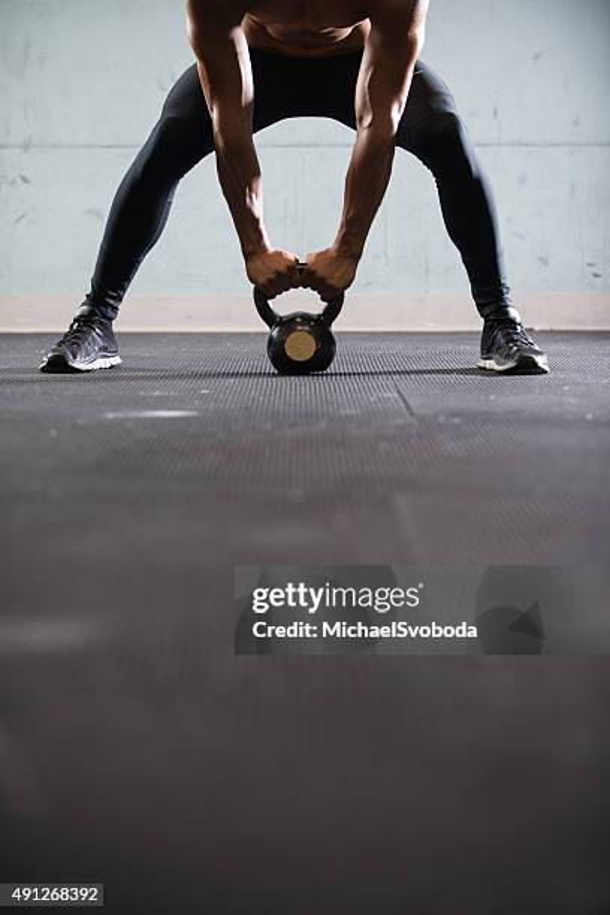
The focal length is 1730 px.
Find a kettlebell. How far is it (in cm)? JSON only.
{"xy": [299, 335], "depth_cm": 388.3}
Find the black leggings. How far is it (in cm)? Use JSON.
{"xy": [296, 102], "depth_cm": 400.2}
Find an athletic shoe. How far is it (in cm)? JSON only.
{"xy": [84, 347], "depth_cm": 411.0}
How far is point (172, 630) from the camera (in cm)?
224.2
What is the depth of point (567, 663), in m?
2.213
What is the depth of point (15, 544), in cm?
242.7
